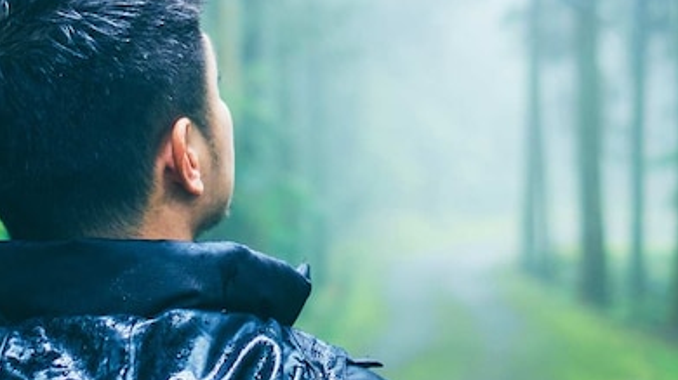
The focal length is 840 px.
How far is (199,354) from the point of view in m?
1.28

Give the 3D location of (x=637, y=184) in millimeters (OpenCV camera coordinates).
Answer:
(7497, -170, 21963)

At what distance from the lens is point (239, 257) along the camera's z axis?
1397 mm

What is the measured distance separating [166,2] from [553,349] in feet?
51.5

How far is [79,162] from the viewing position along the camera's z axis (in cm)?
140

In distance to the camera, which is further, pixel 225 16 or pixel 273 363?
pixel 225 16

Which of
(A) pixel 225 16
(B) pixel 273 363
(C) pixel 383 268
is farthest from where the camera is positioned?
(C) pixel 383 268

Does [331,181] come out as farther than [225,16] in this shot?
Yes

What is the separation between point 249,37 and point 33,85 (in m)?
17.9

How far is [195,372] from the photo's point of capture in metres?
1.25

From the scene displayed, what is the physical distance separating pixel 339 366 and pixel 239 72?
642 inches

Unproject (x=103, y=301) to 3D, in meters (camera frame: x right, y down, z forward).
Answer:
(-0.38, 0.18, 1.32)

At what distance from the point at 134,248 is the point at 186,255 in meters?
0.09

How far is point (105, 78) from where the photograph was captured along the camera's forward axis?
1367 mm

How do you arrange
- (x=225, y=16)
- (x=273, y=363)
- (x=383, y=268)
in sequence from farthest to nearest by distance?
(x=383, y=268) > (x=225, y=16) > (x=273, y=363)

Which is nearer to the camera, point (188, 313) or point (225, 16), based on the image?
point (188, 313)

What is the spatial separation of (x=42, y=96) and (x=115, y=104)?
0.12 m

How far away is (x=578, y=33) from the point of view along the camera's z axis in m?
21.5

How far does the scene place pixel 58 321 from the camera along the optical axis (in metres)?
1.31

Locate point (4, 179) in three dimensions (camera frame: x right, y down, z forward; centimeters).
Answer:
(-58, -2, 142)

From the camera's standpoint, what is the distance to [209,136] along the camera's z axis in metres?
1.51

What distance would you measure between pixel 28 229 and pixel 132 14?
1.42ft

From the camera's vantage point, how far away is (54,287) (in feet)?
4.37
